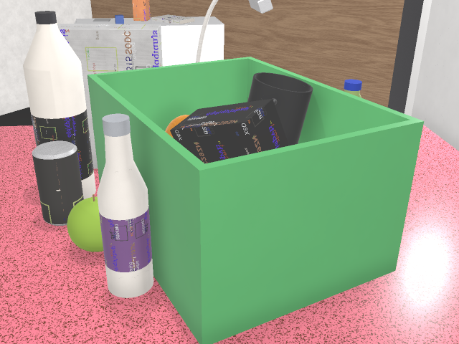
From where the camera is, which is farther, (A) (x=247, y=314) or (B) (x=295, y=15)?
(B) (x=295, y=15)

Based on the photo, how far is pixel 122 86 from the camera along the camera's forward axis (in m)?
0.795

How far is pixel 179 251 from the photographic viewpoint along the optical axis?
0.552 metres

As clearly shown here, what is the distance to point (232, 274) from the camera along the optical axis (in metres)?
0.530

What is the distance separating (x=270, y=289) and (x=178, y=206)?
149 millimetres

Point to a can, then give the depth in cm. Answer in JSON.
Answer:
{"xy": [57, 180], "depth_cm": 74.3}

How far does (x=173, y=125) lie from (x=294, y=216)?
32.9 centimetres

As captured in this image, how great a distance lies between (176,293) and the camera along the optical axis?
0.595m

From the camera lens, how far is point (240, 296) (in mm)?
549

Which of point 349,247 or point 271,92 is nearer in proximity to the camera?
point 349,247

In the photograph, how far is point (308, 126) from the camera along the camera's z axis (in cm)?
77.6

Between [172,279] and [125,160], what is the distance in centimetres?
15.6

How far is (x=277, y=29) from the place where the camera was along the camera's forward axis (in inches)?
141.37

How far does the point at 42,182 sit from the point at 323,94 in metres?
0.443

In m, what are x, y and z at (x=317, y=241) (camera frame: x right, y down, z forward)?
(0.103, 0.081, 0.578)

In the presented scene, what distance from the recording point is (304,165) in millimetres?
521

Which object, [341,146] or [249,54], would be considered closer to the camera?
[341,146]

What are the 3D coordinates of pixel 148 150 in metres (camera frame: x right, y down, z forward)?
(-0.096, -0.025, 0.579)
